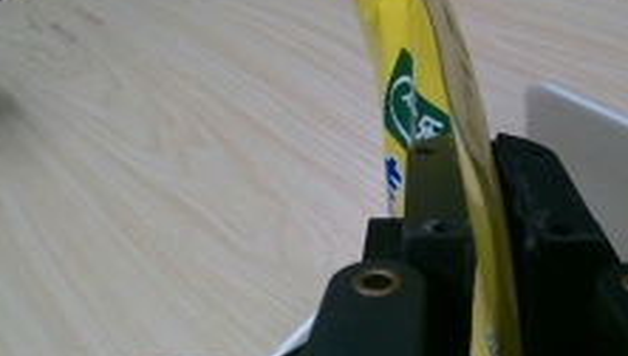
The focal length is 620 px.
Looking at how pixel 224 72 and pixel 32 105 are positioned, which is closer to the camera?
pixel 224 72

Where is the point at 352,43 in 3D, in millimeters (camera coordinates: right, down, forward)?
(26, -91, 411)

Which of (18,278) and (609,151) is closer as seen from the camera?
(609,151)

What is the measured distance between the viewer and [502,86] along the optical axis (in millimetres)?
340

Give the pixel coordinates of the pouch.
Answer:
[431,100]

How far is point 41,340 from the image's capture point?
0.362 m

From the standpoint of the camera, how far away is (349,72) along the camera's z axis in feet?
1.296

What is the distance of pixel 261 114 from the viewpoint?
0.404 metres

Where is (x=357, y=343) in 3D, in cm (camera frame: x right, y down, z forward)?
(0.5, 1.6, 6.1)

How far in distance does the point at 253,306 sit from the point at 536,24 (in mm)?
231

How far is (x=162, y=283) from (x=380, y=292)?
0.300 m

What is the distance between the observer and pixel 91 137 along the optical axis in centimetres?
45.8

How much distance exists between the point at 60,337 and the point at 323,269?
0.492ft

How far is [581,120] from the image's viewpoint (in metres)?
0.205

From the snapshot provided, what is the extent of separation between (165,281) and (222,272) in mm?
34

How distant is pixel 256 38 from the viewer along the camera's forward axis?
0.456m

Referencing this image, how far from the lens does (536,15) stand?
0.361 metres

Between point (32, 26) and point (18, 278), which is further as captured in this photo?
point (32, 26)
